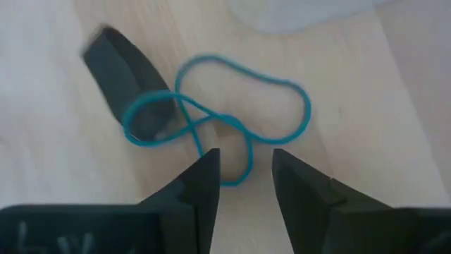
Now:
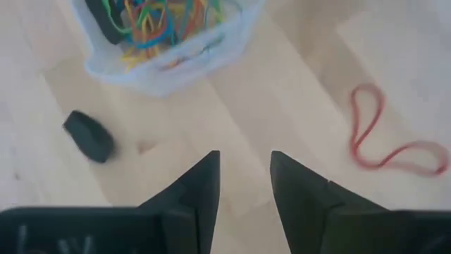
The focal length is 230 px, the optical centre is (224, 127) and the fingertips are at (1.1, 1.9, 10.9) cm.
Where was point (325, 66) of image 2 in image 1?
out of view
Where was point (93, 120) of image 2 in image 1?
[137, 49]
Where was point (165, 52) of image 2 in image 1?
out of view
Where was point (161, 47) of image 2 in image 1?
out of view
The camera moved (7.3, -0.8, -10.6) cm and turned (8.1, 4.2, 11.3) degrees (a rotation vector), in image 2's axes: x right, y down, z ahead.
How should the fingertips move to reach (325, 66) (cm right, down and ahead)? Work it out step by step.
Match in image 1: out of view, so can't triangulate
Depth ~ 23.0 cm
Right of the camera = (x - centre x) * depth / focal length = (325 - 224) * 23.0 / 230 = 10.1 cm
Down from the camera = (y - centre y) * depth / focal length = (66 - 127) * 23.0 / 230 = -6.1 cm
Offset = (right, down, depth) - fingertips = (10.1, -6.1, 23.0) - (1.1, 1.9, 10.9) = (9.0, -8.0, 12.1) cm
Between the fingers? no
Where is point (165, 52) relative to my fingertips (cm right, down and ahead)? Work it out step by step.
Match in image 1: out of view, so can't triangulate
Depth ~ 21.6 cm
Right of the camera = (x - centre x) * depth / focal length = (165 - 224) * 21.6 / 230 = -5.5 cm
Down from the camera = (y - centre y) * depth / focal length = (52 - 127) * 21.6 / 230 = -7.0 cm
Offset = (right, down, depth) - fingertips = (-5.5, -7.0, 21.6) - (1.1, 1.9, 10.9) = (-6.6, -8.9, 10.7) cm
Between the fingers? no
